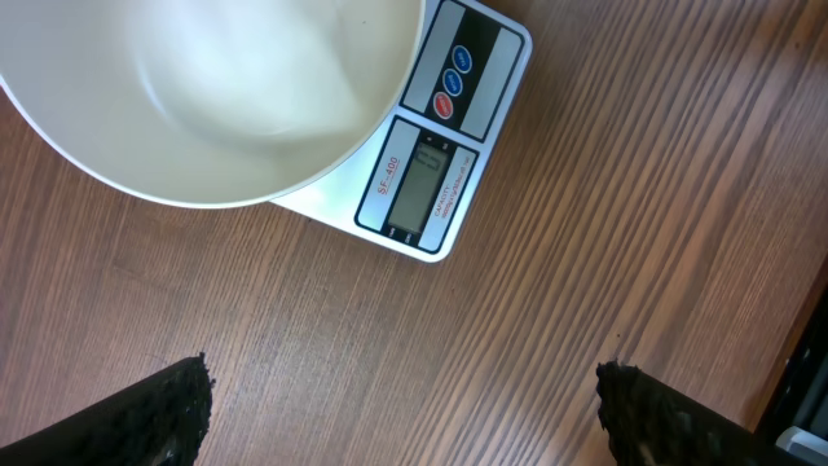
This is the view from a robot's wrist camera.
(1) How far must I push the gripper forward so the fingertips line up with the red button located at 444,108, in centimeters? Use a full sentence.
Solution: Along the tool axis, the red button located at 444,108 sits beyond the tool tip by 18.4 centimeters.
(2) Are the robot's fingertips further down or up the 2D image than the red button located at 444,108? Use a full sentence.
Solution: In the 2D image, the robot's fingertips appear further down.
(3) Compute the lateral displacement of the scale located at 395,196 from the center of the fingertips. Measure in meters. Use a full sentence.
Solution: With respect to the gripper tips, the lateral displacement of the scale located at 395,196 is 0.012 meters to the left.
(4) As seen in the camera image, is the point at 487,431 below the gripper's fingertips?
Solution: Yes.
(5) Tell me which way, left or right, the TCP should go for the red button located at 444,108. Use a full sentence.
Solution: The red button located at 444,108 lies to the gripper's right.
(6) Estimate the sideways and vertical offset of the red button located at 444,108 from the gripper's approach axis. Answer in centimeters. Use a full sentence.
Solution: It's 1.7 centimeters to the right and 3.0 centimeters up in the gripper's frame.
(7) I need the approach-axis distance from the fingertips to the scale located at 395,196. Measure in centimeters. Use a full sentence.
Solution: The fingertips would draw level with the scale located at 395,196 after a forward move of 16.4 centimeters.
